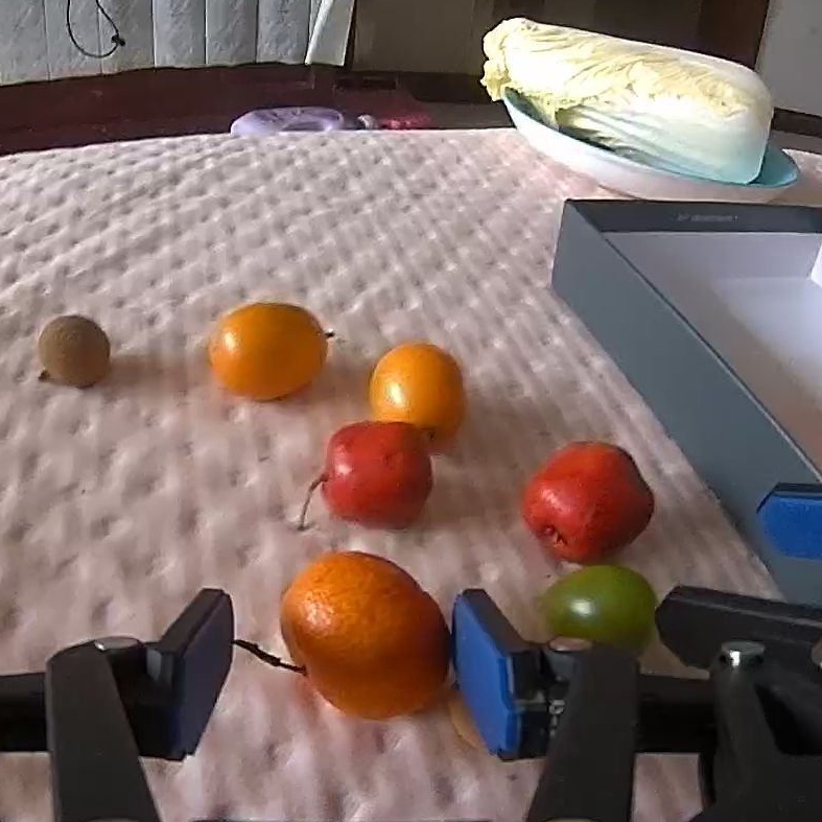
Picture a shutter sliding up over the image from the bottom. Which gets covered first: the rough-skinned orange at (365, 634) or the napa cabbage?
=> the rough-skinned orange
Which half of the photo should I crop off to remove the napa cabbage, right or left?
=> right
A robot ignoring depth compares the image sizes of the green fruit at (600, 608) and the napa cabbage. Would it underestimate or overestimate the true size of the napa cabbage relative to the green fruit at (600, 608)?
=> underestimate
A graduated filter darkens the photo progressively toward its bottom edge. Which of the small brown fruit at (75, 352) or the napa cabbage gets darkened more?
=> the small brown fruit
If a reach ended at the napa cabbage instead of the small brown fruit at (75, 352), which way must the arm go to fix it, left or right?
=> left
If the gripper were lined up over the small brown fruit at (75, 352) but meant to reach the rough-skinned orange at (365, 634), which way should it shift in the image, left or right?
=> right
